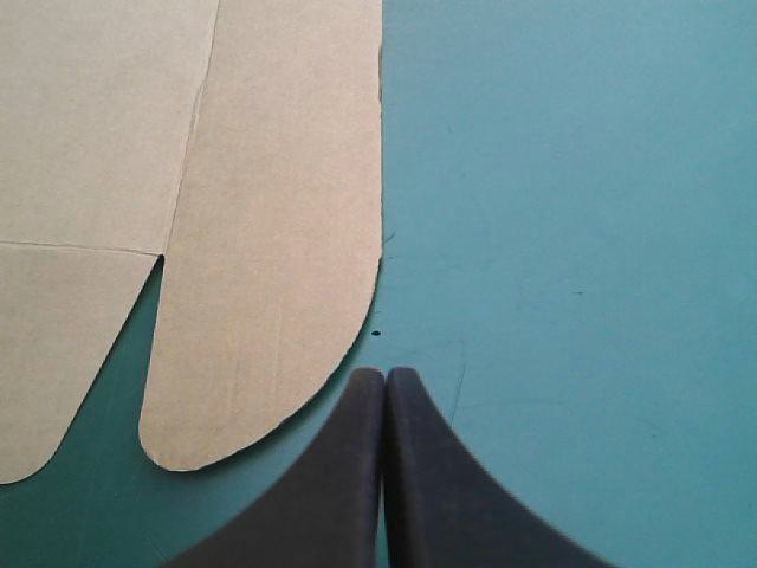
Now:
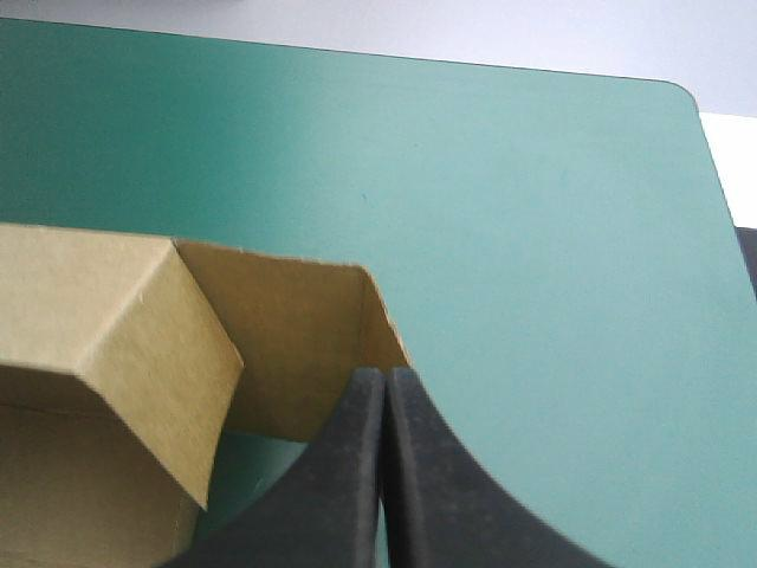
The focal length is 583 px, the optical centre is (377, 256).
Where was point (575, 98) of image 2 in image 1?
out of view
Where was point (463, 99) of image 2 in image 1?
out of view
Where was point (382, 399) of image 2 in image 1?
on the gripper
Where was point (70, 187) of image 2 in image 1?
out of view
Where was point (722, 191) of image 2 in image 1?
out of view
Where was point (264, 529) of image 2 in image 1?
on the gripper
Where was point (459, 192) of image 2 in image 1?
out of view
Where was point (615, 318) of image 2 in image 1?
out of view
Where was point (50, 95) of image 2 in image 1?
out of view
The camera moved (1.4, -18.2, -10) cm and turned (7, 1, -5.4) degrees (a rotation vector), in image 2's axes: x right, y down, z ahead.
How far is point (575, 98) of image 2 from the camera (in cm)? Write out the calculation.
In image 1: out of view, so can't triangulate
Depth by eye ≈ 64.9 cm
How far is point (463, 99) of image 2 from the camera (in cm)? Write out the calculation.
In image 1: out of view, so can't triangulate
Depth by eye ≈ 64.0 cm
